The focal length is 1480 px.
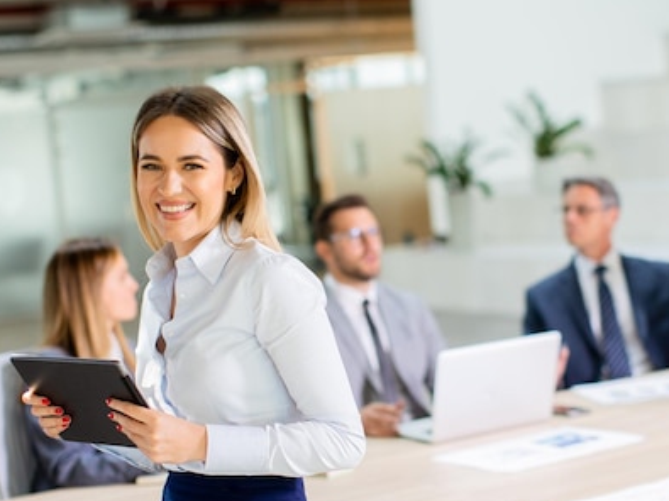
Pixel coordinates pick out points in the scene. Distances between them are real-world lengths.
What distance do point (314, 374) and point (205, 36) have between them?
1437 centimetres

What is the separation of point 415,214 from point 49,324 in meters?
14.4

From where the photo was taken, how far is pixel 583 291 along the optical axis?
4886mm

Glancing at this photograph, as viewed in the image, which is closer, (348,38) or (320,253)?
(320,253)

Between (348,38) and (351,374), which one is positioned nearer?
(351,374)

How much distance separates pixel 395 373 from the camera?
4.55 meters

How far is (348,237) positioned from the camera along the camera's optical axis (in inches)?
181

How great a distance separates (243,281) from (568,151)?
9.87 metres

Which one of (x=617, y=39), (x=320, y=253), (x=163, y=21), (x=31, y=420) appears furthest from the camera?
(x=163, y=21)

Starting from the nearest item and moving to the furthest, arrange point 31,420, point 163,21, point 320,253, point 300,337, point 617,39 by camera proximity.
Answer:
1. point 300,337
2. point 31,420
3. point 320,253
4. point 617,39
5. point 163,21

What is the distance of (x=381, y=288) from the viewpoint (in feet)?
15.2

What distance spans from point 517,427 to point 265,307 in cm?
174

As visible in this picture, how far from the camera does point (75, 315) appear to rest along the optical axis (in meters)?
4.08

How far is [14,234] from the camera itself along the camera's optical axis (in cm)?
1642

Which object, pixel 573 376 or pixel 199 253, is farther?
pixel 573 376

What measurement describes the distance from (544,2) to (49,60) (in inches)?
220

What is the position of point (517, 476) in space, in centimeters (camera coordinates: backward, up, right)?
(-334, -51, 41)

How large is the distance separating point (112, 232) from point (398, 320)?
12.6m

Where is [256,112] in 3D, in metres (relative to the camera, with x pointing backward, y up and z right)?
(-17.95, 1.67, -0.94)

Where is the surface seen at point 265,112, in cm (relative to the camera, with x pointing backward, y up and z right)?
(-1799, 167, -84)

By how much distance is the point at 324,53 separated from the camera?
58.2 feet

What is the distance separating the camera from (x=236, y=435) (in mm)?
2228

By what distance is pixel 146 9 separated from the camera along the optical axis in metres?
16.6
